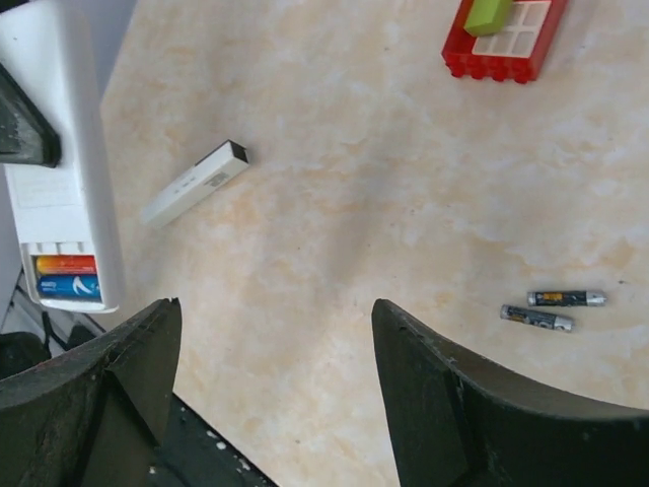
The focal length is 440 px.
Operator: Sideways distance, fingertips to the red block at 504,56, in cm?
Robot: Right by 15.7 centimetres.
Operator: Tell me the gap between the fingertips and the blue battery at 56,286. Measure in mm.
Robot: 116 millimetres.
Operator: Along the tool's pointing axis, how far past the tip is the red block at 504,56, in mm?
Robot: 216 millimetres.
